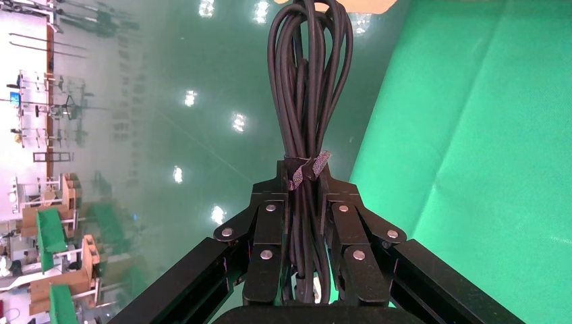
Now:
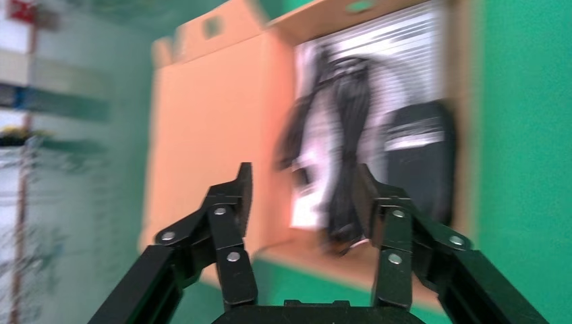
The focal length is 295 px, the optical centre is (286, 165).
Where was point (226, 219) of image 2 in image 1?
on the gripper
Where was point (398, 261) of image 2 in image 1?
on the gripper
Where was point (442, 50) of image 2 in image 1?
out of view
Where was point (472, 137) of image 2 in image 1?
out of view
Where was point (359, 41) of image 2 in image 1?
out of view
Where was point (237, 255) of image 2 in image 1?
on the gripper
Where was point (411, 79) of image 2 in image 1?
out of view
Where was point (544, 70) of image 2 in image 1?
out of view
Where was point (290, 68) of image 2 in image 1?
out of view
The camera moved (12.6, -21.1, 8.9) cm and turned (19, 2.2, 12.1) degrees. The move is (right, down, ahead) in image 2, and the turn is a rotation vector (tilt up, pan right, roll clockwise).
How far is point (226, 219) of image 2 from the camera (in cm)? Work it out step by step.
Match in image 1: it moves with the camera, so can't triangulate
Depth by eye ≈ 11.1 cm
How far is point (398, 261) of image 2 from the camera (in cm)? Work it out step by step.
Match in image 1: it moves with the camera, so can't triangulate
Depth by eye ≈ 9.1 cm
